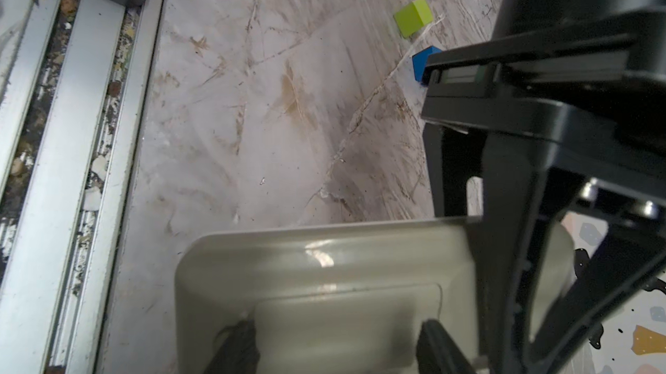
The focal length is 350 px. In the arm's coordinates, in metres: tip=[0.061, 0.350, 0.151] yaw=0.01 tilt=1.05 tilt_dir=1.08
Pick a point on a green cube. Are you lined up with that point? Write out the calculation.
Green cube: pixel (414, 16)
Spot straight below the gripper: (321, 337)
Offset right in the picture: about 0.213 m
Offset up in the picture: about 0.289 m
Picture right, in the arm's axes = (cos(yaw), sin(yaw)) = (cos(0.01), sin(0.01)) = (1.000, 0.010)
Picture up, in the arm's axes = (-sin(yaw), cos(yaw)) = (-0.010, 1.000)
Move = offset right * picture right + offset up * picture up = 0.213 * (1.000, 0.010) + 0.289 * (-0.010, 1.000) = (0.210, 0.291) m
Target = tip + move = (0.061, 0.350) + (0.210, 0.291) = (0.271, 0.641) m
Length of the move = sqrt(0.210^2 + 0.291^2) = 0.359 m
Lined up (within 0.02 m)? 0.359 >= 0.02, so no
